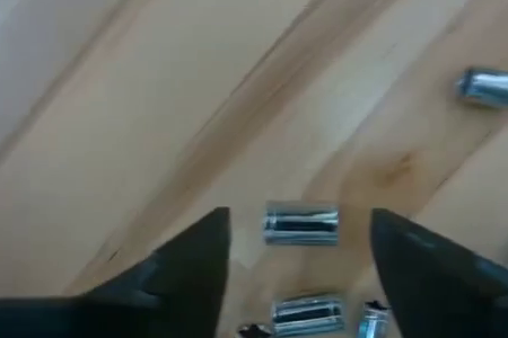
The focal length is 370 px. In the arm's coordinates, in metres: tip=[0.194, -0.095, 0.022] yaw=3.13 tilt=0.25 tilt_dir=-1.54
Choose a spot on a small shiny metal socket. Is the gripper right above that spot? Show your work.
Small shiny metal socket: at (299, 222)
Where the gripper would land: (295, 198)
Gap right in the picture ≈ 0.001 m
Gap up in the picture ≈ -0.007 m
Picture right, in the arm's axes = (cos(yaw), sin(yaw)) = (cos(3.13), sin(3.13)) = (-1.000, 0.012)
Picture up, in the arm's axes = (-sin(yaw), cos(yaw)) = (-0.012, -1.000)
Move = gap right × picture right + gap up × picture up = 0.001 × (-1.000, 0.012) + (-0.007) × (-0.012, -1.000) = (-0.001, 0.007) m
Goal = tip + move = (0.194, -0.095) + (-0.001, 0.007) = (0.193, -0.088) m
Length of the move = √((-0.001)² + 0.007²) = 0.007 m
Lined up (within 0.02 m)? 0.007 < 0.02, so yes
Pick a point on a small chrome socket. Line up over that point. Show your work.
Small chrome socket: at (495, 88)
Where the gripper would land: (295, 198)
Gap right in the picture ≈ 0.069 m
Gap up in the picture ≈ 0.042 m
Picture right, in the arm's axes = (cos(yaw), sin(yaw)) = (cos(3.13), sin(3.13)) = (-1.000, 0.012)
Picture up, in the arm's axes = (-sin(yaw), cos(yaw)) = (-0.012, -1.000)
Move = gap right × picture right + gap up × picture up = 0.069 × (-1.000, 0.012) + 0.042 × (-0.012, -1.000) = (-0.070, -0.041) m
Goal = tip + move = (0.194, -0.095) + (-0.070, -0.041) = (0.124, -0.136) m
Length of the move = √((-0.070)² + (-0.041)²) = 0.081 m
Lined up before moving (within 0.02 m)? 0.081 ≥ 0.02, so no
